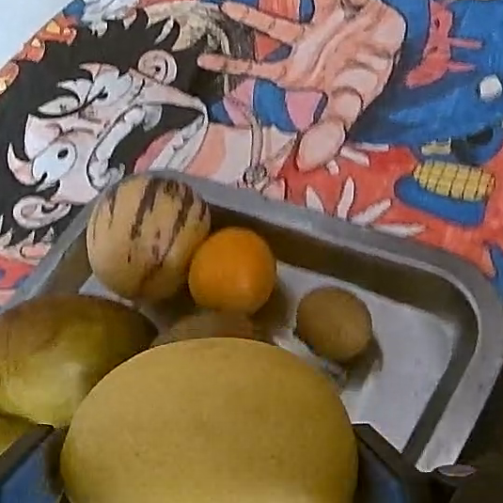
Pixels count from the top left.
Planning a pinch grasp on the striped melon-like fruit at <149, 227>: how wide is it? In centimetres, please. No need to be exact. 4 centimetres
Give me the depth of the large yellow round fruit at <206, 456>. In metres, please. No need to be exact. 0.11 metres
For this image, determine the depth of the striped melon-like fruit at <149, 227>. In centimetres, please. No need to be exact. 26 centimetres
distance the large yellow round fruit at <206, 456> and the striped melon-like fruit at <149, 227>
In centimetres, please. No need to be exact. 16 centimetres
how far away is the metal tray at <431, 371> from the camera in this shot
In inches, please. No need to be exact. 9 inches
